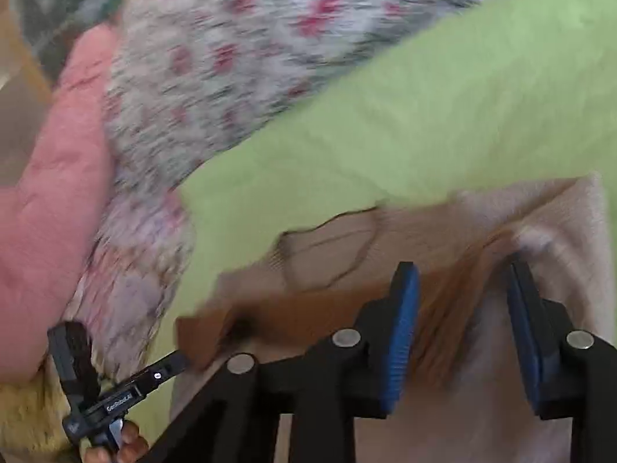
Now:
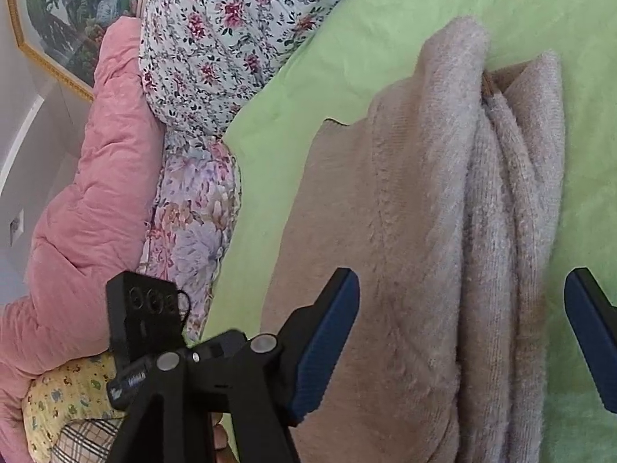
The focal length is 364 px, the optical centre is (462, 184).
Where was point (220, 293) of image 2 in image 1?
[156, 351]
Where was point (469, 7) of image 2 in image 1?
[490, 110]
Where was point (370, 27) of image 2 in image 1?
[372, 109]
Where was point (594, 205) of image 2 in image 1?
out of view
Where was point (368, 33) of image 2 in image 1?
[369, 115]
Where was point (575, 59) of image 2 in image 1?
out of view
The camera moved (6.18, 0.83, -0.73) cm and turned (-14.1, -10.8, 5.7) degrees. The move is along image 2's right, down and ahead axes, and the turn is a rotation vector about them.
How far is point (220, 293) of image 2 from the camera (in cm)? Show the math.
Same point in image 1: (156, 351)
Lens distortion: too large to triangulate
Depth: about 54.5 cm
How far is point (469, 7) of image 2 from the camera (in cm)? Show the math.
Same point in image 1: (490, 110)
Lens distortion: too large to triangulate
Depth: about 27.8 cm
